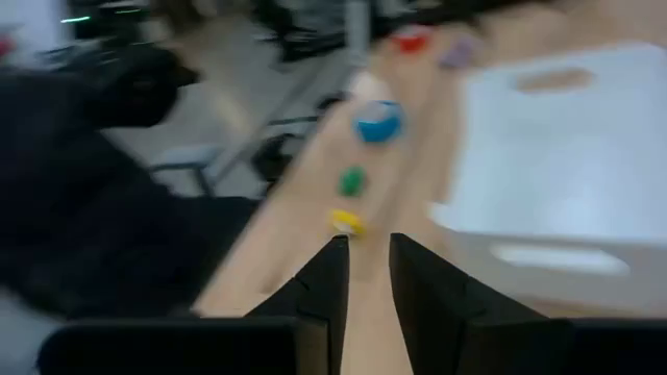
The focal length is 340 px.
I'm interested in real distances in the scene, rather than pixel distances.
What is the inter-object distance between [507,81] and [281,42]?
26.82 inches

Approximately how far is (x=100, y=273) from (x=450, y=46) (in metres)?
0.643

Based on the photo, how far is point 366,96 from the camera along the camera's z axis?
56.2 cm

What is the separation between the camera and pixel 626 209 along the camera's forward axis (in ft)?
0.821

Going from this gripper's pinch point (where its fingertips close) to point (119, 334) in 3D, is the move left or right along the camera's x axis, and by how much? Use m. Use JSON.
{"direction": "left", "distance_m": 0.033}

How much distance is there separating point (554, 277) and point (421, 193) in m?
0.155

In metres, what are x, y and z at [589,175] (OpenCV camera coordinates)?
(0.216, -0.013, 0.284)

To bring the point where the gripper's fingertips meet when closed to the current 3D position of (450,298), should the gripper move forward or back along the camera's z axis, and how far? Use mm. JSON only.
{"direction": "back", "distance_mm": 45}

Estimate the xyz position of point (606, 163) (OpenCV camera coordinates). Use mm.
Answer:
(233, -24, 287)

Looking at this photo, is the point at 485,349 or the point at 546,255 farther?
the point at 546,255

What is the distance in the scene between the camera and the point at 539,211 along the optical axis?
0.279 meters

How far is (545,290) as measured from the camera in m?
0.224

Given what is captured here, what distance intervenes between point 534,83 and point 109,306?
0.578 meters

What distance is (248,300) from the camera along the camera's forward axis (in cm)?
33.7

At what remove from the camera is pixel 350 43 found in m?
0.712

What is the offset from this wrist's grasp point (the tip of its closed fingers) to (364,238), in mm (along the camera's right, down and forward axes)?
(18, 29, 226)

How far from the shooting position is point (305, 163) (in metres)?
0.484

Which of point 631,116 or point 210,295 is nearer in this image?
point 631,116

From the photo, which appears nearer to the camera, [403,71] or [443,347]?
[443,347]

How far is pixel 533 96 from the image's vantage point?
307 millimetres

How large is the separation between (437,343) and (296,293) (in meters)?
0.030

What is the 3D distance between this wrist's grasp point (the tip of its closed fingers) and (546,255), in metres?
0.162

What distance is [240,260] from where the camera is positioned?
386 mm

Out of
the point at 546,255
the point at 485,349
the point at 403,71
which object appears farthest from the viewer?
the point at 403,71

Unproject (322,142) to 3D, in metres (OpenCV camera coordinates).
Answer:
(-0.020, -0.073, 0.508)

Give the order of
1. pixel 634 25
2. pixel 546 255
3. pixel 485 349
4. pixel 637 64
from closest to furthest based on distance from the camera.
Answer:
1. pixel 485 349
2. pixel 546 255
3. pixel 637 64
4. pixel 634 25

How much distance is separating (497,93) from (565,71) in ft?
0.179
